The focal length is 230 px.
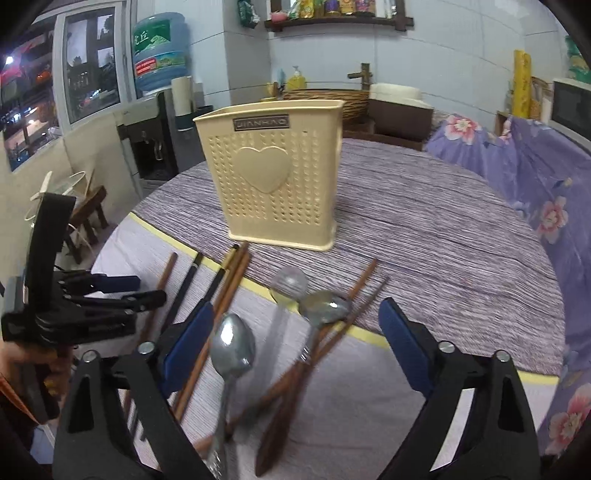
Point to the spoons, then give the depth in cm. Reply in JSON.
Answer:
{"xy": [234, 346], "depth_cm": 16.0}

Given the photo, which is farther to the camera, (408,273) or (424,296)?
(408,273)

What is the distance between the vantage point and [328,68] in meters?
0.95

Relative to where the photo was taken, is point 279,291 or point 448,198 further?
point 448,198

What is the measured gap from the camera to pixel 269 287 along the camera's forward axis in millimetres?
219

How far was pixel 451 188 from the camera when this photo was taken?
0.35 m

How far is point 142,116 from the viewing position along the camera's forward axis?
707 millimetres

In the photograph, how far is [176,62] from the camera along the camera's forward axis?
2.187ft

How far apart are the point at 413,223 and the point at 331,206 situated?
14.2 cm

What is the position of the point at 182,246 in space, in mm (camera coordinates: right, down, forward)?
(-152, 11, 277)

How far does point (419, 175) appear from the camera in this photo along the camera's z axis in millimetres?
404

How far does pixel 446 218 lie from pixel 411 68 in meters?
1.02

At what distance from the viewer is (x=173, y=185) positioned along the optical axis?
444mm

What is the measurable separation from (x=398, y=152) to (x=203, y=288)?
0.54m

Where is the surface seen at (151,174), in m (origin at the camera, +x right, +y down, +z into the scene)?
(-0.725, -0.318, 0.940)

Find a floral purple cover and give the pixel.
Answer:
(546, 184)

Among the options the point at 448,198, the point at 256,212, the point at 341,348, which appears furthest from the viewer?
the point at 448,198

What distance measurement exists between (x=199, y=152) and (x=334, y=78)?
79.6 cm

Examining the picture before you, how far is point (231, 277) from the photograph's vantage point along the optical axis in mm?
226
